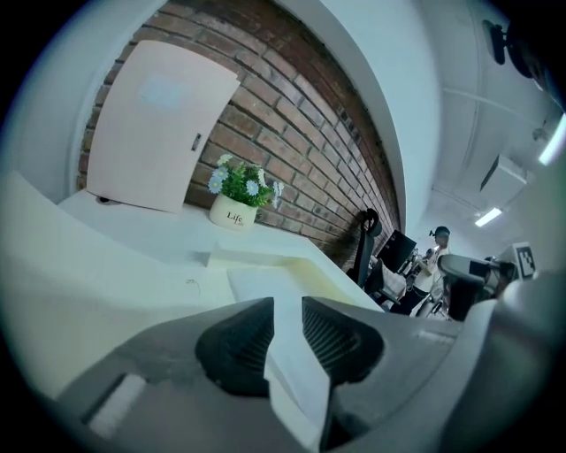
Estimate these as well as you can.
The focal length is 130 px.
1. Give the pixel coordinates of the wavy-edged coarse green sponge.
Not in the image.
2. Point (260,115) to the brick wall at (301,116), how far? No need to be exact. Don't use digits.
Fourteen centimetres.
